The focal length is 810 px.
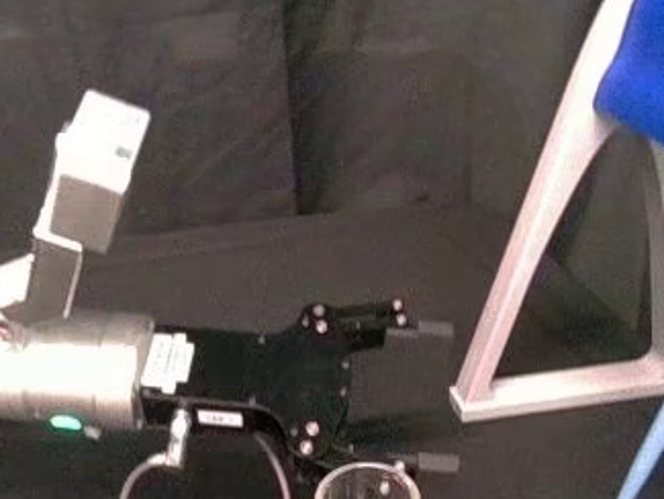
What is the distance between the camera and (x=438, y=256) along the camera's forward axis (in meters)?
0.747

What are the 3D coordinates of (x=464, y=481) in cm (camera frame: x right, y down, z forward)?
(8.0, 14.0, 47.8)

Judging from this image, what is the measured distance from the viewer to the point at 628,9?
0.428m

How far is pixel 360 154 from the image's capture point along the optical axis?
0.838m

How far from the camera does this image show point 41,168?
0.752 metres

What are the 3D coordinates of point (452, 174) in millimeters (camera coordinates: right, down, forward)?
(126, -77, 863)

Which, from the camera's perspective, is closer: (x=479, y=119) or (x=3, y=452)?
(x=3, y=452)

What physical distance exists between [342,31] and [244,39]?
95 millimetres

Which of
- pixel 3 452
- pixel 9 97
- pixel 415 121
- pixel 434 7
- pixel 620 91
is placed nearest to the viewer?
pixel 620 91

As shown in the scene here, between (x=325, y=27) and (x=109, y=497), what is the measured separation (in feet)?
1.588

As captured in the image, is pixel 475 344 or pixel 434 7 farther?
pixel 434 7

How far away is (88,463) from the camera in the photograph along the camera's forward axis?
0.486 m

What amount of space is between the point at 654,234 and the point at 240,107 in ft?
1.332

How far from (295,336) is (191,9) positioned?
42.4 centimetres

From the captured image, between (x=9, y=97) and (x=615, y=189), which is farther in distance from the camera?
(x=615, y=189)

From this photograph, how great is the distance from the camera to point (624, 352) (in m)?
0.602

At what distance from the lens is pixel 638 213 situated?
88.7cm

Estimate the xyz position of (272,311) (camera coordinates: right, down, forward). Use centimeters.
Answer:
(-4.9, 5.2, 66.3)

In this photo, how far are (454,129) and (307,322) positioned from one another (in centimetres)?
48.4

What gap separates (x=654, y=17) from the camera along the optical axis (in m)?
0.410

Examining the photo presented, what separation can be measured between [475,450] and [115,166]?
1.058 ft

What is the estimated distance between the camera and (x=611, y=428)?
52.4 cm

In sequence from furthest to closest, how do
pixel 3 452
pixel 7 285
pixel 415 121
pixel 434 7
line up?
pixel 415 121
pixel 434 7
pixel 3 452
pixel 7 285
